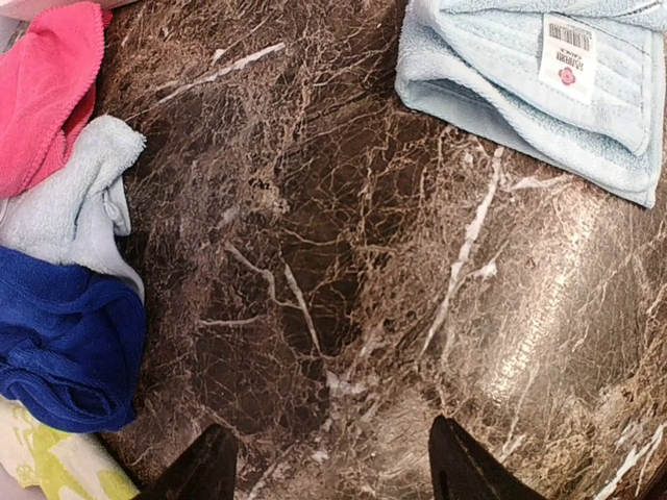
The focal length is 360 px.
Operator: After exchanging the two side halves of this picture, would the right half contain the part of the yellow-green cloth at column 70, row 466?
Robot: yes
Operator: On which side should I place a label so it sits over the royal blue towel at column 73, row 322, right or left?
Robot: left
